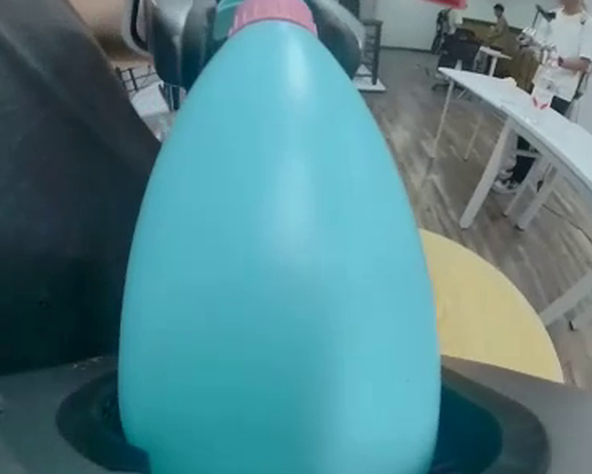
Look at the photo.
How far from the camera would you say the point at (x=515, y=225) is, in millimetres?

1544 millimetres

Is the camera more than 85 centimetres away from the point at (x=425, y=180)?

Yes

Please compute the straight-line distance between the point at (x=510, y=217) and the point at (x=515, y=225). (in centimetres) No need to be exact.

8 centimetres

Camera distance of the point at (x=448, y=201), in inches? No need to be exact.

70 inches

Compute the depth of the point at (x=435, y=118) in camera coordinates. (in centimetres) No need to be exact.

289 centimetres

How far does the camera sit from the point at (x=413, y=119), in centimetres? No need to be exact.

286 centimetres

